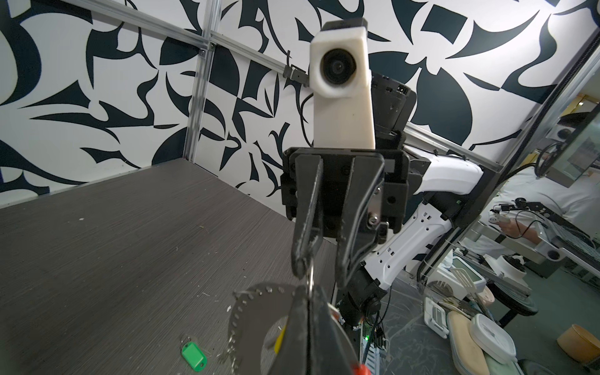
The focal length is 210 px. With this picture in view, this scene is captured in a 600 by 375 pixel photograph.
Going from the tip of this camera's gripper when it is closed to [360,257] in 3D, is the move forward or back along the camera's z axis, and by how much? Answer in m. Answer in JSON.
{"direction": "forward", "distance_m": 0.042}

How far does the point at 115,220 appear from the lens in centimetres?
50.5

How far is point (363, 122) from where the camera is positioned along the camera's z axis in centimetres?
15.7

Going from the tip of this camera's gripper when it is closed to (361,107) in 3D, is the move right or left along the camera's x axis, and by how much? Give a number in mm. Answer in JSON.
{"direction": "right", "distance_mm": 39}

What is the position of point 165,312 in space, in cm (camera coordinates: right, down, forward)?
(-26.6, 23.1, 39.1)

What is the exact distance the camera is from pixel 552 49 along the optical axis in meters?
0.516

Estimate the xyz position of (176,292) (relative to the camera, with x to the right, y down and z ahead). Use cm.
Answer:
(-26.8, 21.4, 42.6)

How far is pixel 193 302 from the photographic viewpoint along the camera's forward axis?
0.424 metres

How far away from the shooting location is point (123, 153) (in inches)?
25.60

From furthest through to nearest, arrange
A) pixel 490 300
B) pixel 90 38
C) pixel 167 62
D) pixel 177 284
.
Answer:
pixel 490 300, pixel 167 62, pixel 90 38, pixel 177 284

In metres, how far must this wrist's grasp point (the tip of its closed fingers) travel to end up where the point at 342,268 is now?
0.021

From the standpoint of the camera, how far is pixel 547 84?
1.757 ft

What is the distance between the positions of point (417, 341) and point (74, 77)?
1.026 metres

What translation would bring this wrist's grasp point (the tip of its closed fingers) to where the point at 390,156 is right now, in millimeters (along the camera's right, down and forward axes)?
(65, -68, 69)

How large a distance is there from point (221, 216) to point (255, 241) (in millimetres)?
137

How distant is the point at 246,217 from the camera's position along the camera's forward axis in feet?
2.287

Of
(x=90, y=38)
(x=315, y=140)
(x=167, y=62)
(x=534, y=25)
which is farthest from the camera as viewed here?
(x=167, y=62)

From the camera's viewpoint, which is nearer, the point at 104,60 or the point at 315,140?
the point at 315,140

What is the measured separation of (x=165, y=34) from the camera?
59.5 cm

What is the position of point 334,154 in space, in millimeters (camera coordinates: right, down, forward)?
(20, -17, 156)

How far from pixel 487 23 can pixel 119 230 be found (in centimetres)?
102.5

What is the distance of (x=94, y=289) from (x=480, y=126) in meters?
0.962

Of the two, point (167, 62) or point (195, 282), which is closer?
point (195, 282)

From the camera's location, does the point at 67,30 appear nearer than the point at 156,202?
Yes

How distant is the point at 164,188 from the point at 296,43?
1.990ft

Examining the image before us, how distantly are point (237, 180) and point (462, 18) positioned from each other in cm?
87.7

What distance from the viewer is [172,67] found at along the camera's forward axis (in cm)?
68.2
